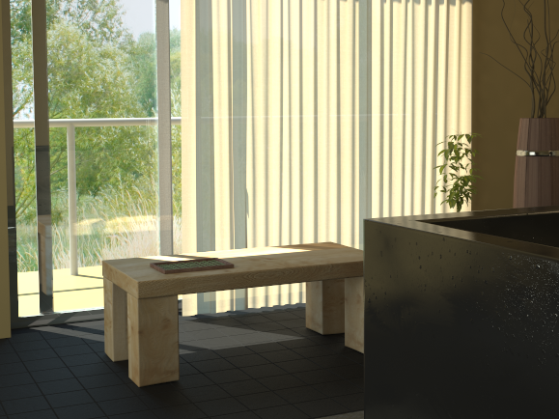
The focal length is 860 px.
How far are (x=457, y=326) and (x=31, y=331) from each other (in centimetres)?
267

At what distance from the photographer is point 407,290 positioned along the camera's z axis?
2032 mm

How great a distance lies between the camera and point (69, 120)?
4.10m

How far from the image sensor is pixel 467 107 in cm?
489

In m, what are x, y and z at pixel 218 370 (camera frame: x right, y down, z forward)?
(-0.24, 0.64, 3.43)

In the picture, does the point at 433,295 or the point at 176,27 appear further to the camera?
the point at 176,27

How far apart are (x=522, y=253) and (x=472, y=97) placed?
3.40 meters

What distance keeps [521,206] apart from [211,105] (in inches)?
62.8

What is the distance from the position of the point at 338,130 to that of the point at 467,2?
1097 millimetres

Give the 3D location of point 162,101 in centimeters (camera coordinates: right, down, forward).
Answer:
(-59, -55, 429)

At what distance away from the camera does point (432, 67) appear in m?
4.77

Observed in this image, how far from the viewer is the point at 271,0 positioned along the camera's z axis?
169 inches

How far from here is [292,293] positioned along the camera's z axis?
4.49 meters

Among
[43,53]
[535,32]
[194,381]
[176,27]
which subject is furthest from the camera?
[535,32]

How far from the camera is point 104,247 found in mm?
4243

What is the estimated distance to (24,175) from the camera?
4.03m

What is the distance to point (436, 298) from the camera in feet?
6.35

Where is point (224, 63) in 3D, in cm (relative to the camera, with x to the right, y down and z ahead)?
(-27, -73, 422)

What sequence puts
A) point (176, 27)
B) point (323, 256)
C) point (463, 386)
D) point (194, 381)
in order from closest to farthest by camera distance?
1. point (463, 386)
2. point (194, 381)
3. point (323, 256)
4. point (176, 27)

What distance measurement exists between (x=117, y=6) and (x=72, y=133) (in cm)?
67

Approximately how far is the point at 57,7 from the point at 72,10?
0.08 metres

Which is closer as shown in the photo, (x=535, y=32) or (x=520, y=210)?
(x=520, y=210)

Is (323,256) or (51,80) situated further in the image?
(51,80)
